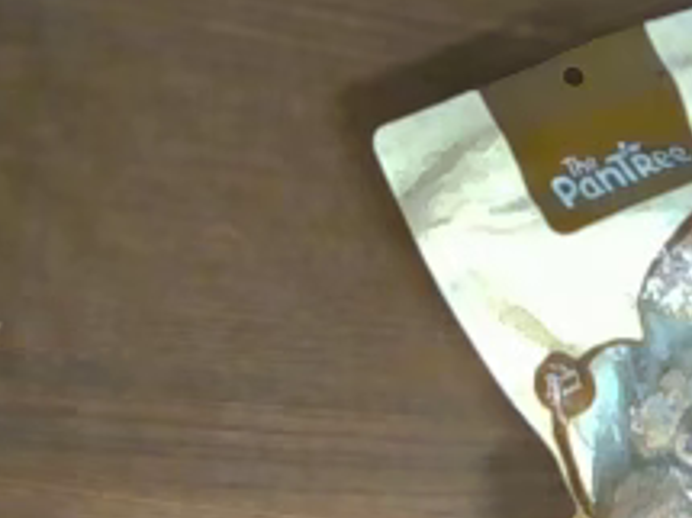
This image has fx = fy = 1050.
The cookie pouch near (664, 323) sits 36.9 cm from the camera.
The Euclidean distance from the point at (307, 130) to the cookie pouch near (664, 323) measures 15.2 cm.
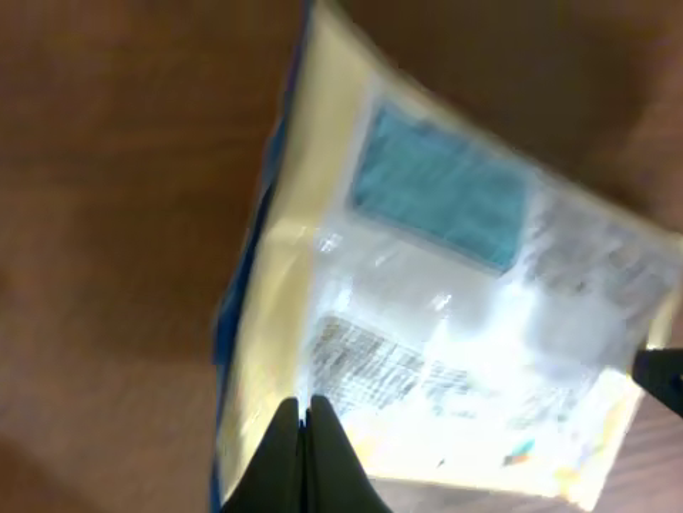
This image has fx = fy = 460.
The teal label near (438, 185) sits 16.4 cm from the camera.
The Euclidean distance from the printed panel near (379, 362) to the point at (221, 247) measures 7.1 cm.
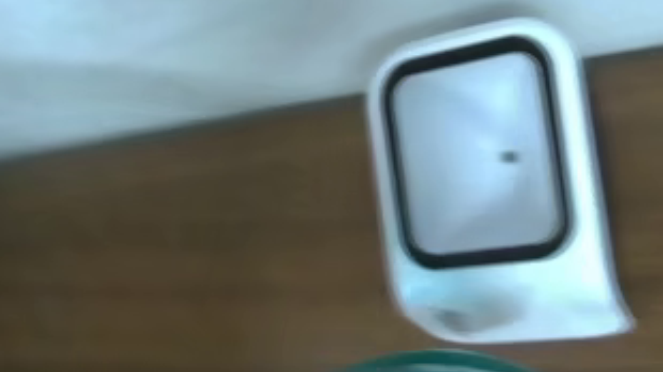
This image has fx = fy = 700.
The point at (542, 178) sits 25.4 cm from the camera.
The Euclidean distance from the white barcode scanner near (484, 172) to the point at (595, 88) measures 10.1 cm.
